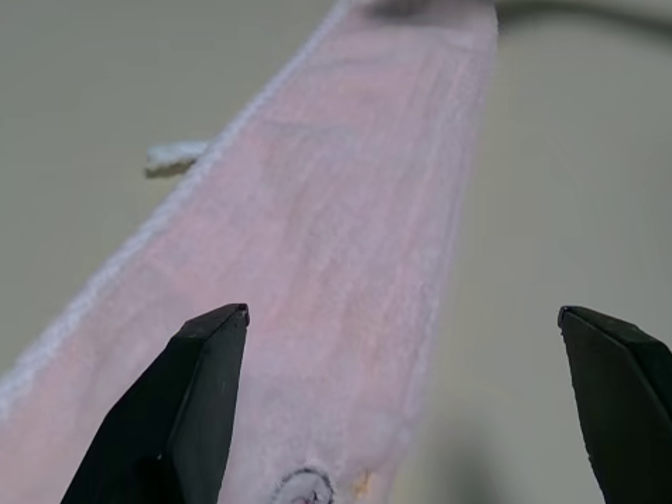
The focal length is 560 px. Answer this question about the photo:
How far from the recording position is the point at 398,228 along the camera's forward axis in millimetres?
221

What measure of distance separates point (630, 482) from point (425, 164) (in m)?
0.19

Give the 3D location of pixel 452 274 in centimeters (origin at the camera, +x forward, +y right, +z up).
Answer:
(21.2, 4.5, -0.9)

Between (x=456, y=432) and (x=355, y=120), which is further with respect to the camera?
(x=355, y=120)

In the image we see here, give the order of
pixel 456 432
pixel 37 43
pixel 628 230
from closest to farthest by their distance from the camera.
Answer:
pixel 456 432, pixel 628 230, pixel 37 43

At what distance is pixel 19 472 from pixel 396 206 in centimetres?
15.8

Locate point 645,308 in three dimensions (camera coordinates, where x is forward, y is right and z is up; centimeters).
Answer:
(20.3, 11.6, -2.1)

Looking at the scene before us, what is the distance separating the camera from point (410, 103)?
30.6 centimetres

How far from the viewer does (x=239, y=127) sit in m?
0.28

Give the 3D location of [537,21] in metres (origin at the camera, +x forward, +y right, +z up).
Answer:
(0.434, 0.158, 0.180)

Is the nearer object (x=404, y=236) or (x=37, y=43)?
(x=404, y=236)

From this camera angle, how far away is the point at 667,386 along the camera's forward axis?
0.08 metres

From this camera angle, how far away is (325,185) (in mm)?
239

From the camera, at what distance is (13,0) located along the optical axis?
0.46 metres

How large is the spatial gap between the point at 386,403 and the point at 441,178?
4.76 inches

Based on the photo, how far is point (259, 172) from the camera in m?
0.24

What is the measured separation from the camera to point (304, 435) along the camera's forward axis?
0.498ft

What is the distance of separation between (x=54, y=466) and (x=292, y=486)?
0.214 feet

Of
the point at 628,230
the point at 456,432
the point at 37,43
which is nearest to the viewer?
the point at 456,432

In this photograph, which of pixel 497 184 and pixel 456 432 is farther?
pixel 497 184

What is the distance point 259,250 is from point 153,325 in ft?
0.16

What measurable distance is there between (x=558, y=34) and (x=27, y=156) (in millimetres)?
366

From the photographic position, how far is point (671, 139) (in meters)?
0.30
